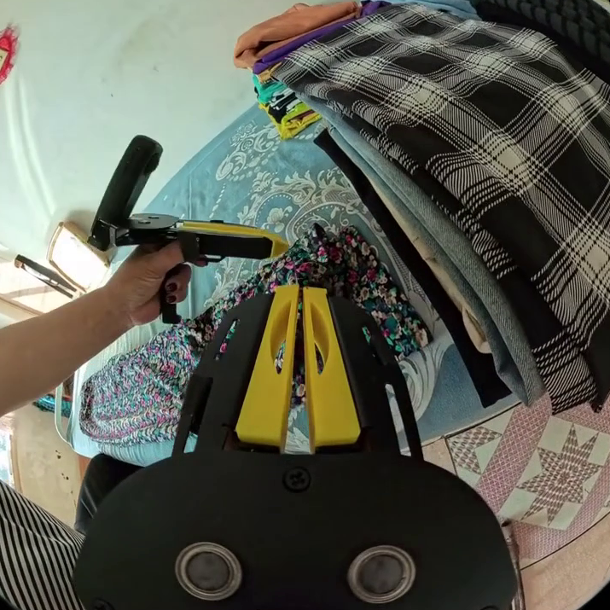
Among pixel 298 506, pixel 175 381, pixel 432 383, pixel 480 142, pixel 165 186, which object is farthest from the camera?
pixel 165 186

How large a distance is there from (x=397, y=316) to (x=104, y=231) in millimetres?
310

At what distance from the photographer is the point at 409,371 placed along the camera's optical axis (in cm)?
20.9

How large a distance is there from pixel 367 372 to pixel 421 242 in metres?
0.121

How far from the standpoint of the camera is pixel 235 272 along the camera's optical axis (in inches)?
15.36

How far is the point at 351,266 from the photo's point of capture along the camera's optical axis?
0.904 feet

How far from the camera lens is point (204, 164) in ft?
2.196

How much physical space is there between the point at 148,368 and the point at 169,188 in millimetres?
707

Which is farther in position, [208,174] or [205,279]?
[208,174]

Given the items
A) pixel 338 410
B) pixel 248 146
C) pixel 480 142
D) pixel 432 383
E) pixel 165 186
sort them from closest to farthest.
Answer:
pixel 338 410 < pixel 480 142 < pixel 432 383 < pixel 248 146 < pixel 165 186

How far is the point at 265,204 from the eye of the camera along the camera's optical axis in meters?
0.407

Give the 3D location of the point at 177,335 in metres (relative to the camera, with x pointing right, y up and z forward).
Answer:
(-0.227, -0.056, 0.389)

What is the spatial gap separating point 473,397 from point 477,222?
16.0cm

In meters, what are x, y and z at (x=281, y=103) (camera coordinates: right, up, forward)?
(-0.048, 0.428, 0.401)

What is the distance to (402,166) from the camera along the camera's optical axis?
130 millimetres

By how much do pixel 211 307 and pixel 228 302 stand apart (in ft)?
0.143

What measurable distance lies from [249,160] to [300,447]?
1.941ft

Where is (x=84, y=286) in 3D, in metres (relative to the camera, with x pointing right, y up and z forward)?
(-1.235, 0.092, 1.000)

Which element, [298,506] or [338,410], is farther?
[338,410]

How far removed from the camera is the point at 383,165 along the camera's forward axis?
14.1cm

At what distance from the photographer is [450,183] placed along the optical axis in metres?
0.101

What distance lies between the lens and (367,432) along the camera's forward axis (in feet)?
0.201

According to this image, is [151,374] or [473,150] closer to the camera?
[473,150]
